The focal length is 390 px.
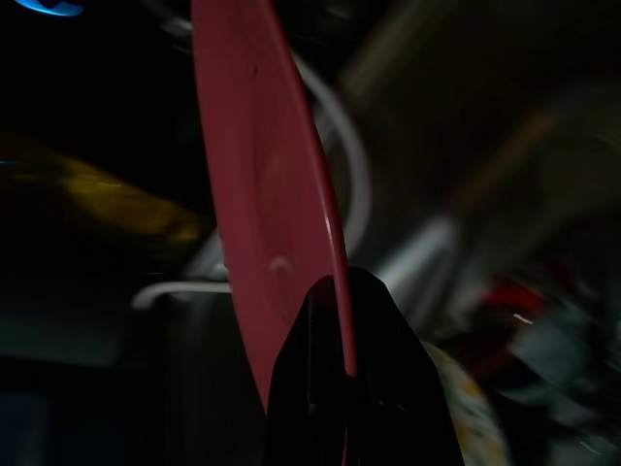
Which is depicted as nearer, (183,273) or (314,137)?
(314,137)

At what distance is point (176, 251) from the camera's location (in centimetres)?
46.5

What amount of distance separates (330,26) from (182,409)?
1.272 ft

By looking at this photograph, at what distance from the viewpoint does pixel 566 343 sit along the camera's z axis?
0.899ft

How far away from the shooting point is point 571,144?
35.0 cm

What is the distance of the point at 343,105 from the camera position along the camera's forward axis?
0.359 metres

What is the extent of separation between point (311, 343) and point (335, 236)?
0.020 m

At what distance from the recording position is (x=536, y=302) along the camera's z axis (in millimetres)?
299

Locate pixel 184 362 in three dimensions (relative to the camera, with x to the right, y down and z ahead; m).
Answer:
(-0.128, 0.142, 0.404)

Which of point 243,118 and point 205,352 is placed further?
point 205,352

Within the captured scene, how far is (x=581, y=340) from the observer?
274mm

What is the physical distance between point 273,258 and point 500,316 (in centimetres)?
24.5

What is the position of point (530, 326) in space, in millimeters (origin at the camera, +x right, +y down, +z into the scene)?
(162, 74, 284)

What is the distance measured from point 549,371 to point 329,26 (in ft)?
1.114

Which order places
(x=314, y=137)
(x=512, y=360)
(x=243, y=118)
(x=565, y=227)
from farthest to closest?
1. (x=565, y=227)
2. (x=512, y=360)
3. (x=243, y=118)
4. (x=314, y=137)

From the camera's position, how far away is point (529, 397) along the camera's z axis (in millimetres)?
287

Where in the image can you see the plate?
(260, 184)

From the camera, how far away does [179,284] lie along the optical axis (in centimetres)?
43.9
